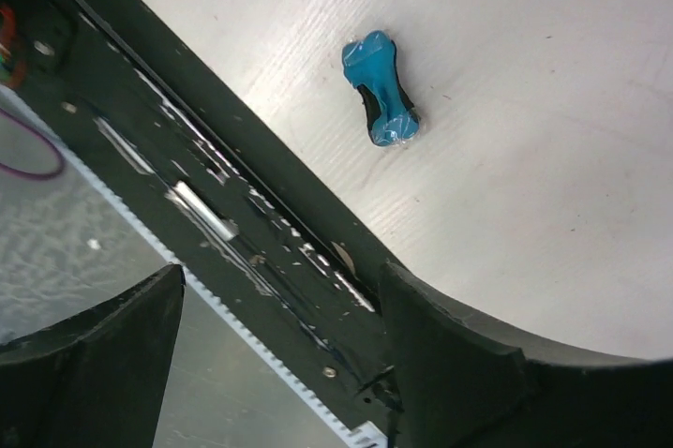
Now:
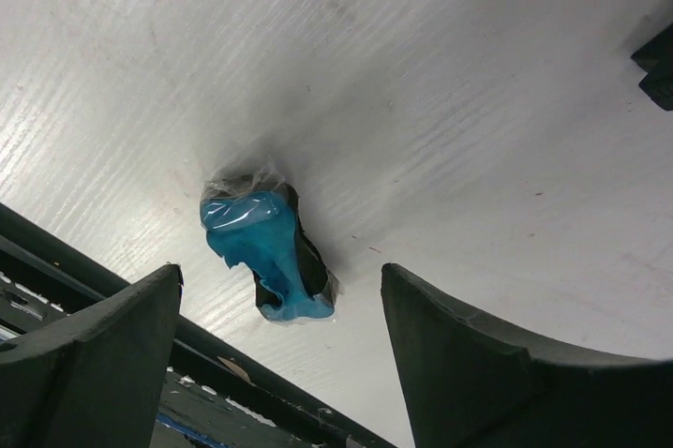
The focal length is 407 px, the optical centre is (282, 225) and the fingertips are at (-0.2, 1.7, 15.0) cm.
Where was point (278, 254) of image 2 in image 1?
[384, 77]
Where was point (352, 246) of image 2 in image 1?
[431, 96]
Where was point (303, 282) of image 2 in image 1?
[400, 97]
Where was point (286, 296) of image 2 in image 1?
[389, 108]
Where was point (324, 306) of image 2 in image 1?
[413, 122]
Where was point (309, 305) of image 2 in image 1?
[404, 121]
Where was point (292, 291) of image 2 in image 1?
[394, 104]
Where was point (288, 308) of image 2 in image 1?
[390, 124]
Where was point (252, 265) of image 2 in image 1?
[368, 87]
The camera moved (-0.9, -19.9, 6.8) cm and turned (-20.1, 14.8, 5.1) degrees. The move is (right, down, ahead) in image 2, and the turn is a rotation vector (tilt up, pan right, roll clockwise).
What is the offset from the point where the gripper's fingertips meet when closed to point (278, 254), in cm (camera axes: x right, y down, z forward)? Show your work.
In image 1: (384, 77)
Lens distortion: small
Corrected for the turn = (384, 77) rotated by (20.1, -14.8, -5.1) degrees = (263, -116)
Parallax in y = -116 − 254 = -370 px
Pixels from centre = -116 − 225 = -341 px
Depth = (focal length × move down − pixels from centre × move ahead) / parallax = (407 × (-19.9) − (-341) × 6.8) / (-370) = (-8099.3 − (-2318.8)) / (-370) = -5780.5 / (-370) = 15.6 cm
Right of the camera = (x − centre x) × depth / focal length = (278 − 282) × 15.6 / 407 = -0.2 cm
Down from the camera = (y − centre y) × depth / focal length = (254 − 225) × 15.6 / 407 = 1.1 cm
From the fingertips = (right, down, depth) − fingertips = (-0.2, 1.1, 15.6) − (-0.2, 1.7, 15.0) = (0.0, -0.6, 0.6) cm
Would the fingertips close on that exact spot? maybe
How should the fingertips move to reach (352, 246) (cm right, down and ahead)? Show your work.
In image 1: (431, 96)
Lens distortion: small
Corrected for the turn = (431, 96) rotated by (20.1, -14.8, -5.1) degrees = (316, -86)
Parallax in y = -86 − 246 = -332 px
Pixels from centre = -86 − 225 = -311 px
Depth = (focal length × move down − pixels from centre × move ahead) / parallax = (407 × (-19.9) − (-311) × 6.8) / (-332) = (-8099.3 − (-2114.8)) / (-332) = -5984.5 / (-332) = 18.0 cm
Right of the camera = (x − centre x) × depth / focal length = (352 − 282) × 18.0 / 407 = 3.1 cm
Down from the camera = (y − centre y) × depth / focal length = (246 − 225) × 18.0 / 407 = 0.9 cm
From the fingertips = (right, down, depth) − fingertips = (3.1, 0.9, 18.0) − (-0.2, 1.7, 15.0) = (3.3, -0.8, 3.0) cm
Would the fingertips close on that exact spot? no
